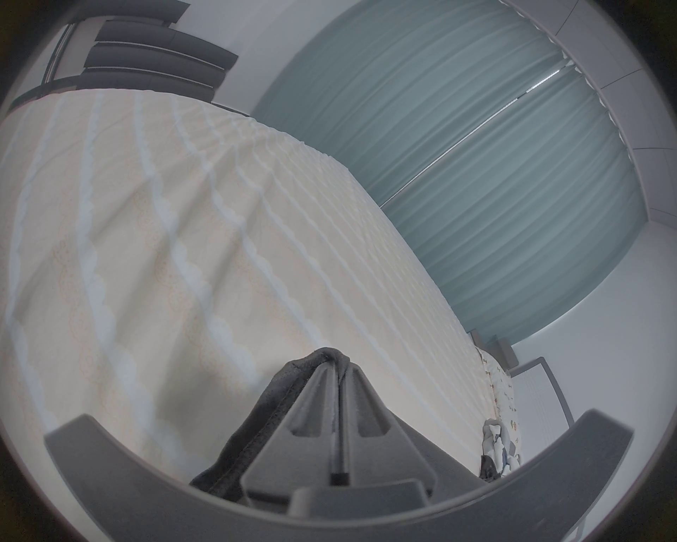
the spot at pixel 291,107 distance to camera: 1276 millimeters
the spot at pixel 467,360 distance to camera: 665 millimeters
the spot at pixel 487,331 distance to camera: 1326 millimeters
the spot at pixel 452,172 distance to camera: 1047 millimeters
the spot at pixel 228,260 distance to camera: 156 millimeters
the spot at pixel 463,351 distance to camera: 696 millimeters
